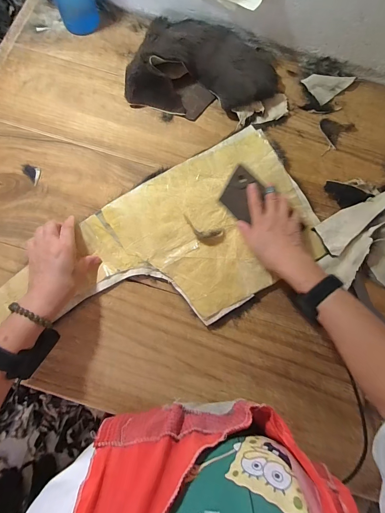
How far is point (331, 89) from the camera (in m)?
0.601
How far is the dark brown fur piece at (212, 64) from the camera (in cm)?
57.7
